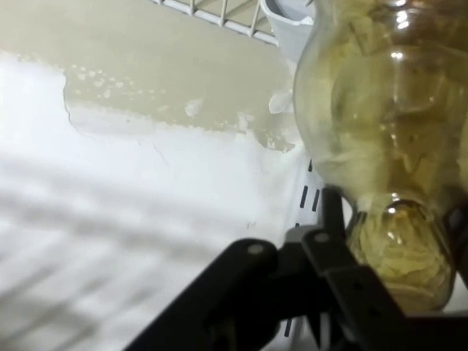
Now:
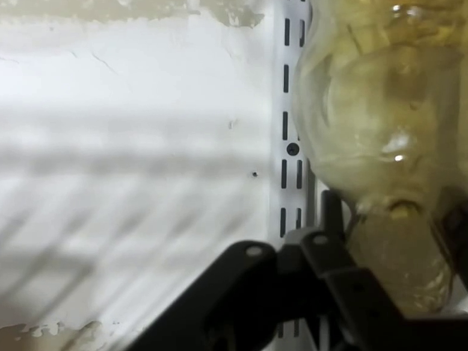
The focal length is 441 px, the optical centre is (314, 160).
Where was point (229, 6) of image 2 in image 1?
[269, 133]
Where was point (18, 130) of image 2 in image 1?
[74, 194]
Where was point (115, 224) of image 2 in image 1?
[127, 293]
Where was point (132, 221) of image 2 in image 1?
[143, 293]
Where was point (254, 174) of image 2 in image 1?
hidden
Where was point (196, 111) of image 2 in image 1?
[223, 209]
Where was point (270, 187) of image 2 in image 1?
hidden
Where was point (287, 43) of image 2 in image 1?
[311, 170]
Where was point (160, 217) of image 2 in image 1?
[168, 296]
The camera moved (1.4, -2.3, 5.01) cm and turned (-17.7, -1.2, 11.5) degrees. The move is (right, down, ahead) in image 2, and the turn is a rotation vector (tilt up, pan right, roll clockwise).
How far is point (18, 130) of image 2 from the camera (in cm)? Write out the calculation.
In image 1: (74, 194)
Lens distortion: small
Without the rotation = (74, 194) rotated by (17.7, 1.2, -11.5) degrees = (82, 104)
Parallax in x = 82 − 18 = 64 px
Pixels from centre = 82 − 314 = -232 px
Depth = (focal length × move right − pixels from centre × move ahead) / parallax = (441 × 1.4 − (-232) × 5.01) / 64 = (617.4 − (-1162.32)) / 64 = 1779.72 / 64 = 27.8 cm
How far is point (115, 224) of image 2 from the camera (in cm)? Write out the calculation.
In image 1: (127, 293)
Lens distortion: small
Without the rotation = (127, 293) rotated by (17.7, 1.2, -11.5) degrees = (163, 184)
Parallax in x = 163 − 115 = 48 px
Pixels from centre = 163 − 314 = -151 px
Depth = (focal length × move right − pixels from centre × move ahead) / parallax = (441 × 1.4 − (-151) × 5.01) / 48 = (617.4 − (-756.51)) / 48 = 1373.91 / 48 = 28.6 cm
